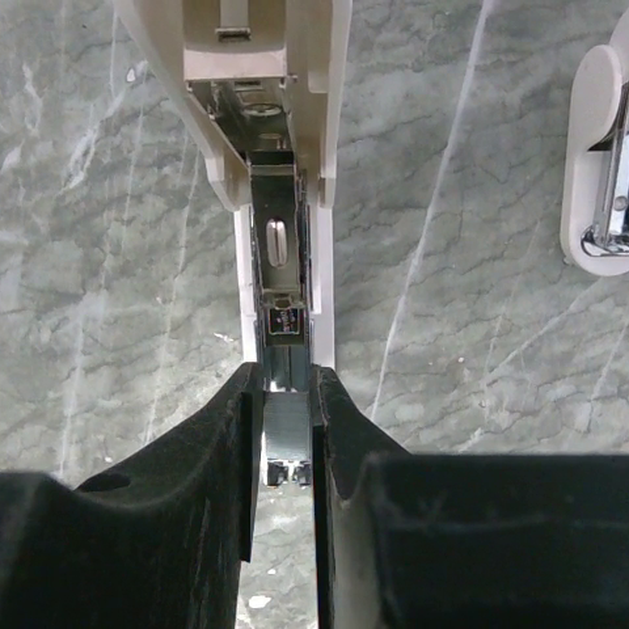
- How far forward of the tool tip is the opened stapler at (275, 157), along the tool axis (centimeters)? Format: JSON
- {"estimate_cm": 2.5}
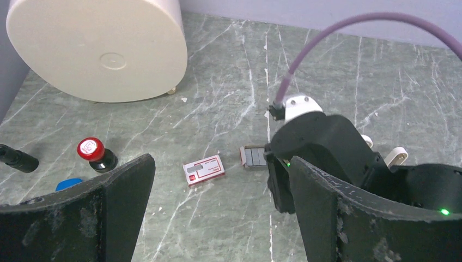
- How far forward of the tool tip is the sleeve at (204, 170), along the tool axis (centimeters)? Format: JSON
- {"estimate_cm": 13.3}
